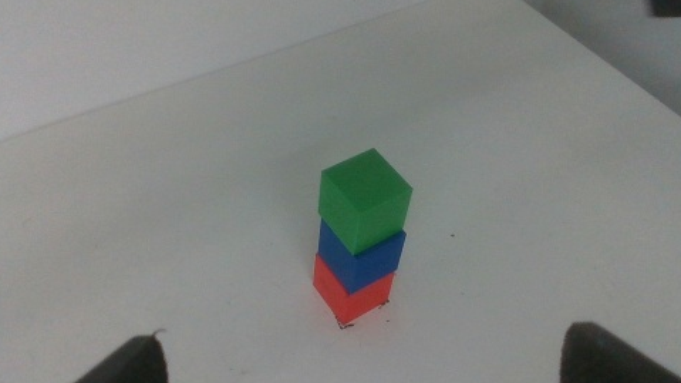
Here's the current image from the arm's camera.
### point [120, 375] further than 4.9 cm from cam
Yes.

